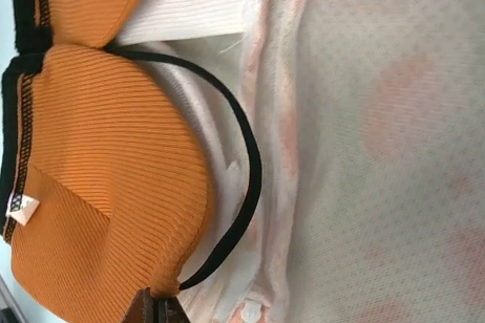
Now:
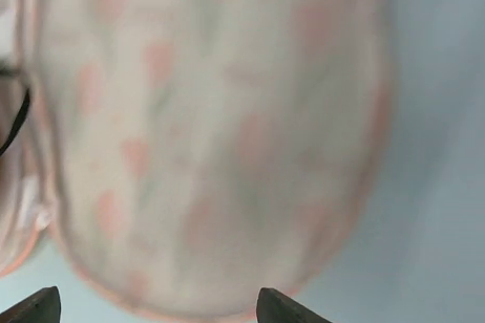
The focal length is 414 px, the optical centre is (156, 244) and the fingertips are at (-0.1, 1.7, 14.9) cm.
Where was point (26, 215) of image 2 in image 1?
[229, 302]
